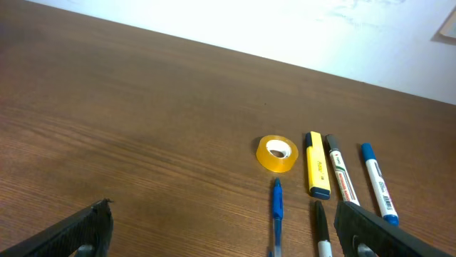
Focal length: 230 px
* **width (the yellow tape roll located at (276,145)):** 53 mm.
